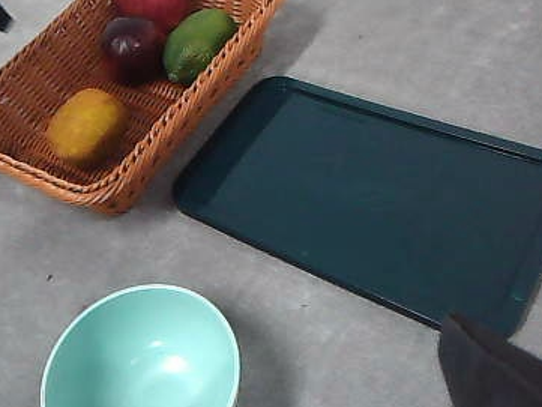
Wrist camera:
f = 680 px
end effector lateral offset to the bowl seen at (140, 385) (centimetres): 3.3 to the left
fingertip plane to the bowl (centimetres): 25.6
the dark green plate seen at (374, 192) left/right of gripper: right
wrist image vertical delta from the tool axis to the bowl (centimetres): 21.3 down
the dark green plate depth from viewpoint (centimetres): 49.9
